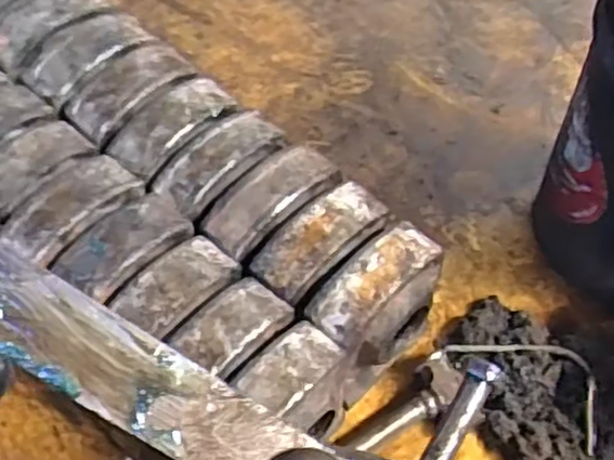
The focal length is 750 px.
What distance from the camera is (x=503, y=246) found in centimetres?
106.6

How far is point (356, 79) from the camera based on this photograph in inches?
48.68

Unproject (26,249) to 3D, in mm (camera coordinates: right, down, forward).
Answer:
(-301, 25, 823)

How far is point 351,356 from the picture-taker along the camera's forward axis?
2.633 ft

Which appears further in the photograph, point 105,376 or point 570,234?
point 570,234

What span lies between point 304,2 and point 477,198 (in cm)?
47.5

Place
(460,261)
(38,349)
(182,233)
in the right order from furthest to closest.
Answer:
(460,261)
(182,233)
(38,349)

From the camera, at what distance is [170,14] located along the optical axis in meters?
1.320

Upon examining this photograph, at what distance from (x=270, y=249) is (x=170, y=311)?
129 mm

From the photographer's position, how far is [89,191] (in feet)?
2.770

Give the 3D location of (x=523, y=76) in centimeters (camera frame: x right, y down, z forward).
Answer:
(36.3, -25.0, 129.4)

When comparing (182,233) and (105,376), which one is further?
(182,233)

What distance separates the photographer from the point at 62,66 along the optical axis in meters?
0.968

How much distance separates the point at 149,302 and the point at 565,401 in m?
0.520

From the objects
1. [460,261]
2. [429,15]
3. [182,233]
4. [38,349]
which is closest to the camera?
[38,349]

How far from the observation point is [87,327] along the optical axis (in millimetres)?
295

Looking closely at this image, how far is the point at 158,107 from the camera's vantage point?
0.916m

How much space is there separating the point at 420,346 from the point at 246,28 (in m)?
0.647

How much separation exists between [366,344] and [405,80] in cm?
58.1

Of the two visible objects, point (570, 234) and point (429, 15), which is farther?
point (429, 15)

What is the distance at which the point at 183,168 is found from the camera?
87.8 centimetres

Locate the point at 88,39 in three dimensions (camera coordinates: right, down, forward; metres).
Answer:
(-0.269, -0.228, 0.986)

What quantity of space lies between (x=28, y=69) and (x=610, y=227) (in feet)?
2.428
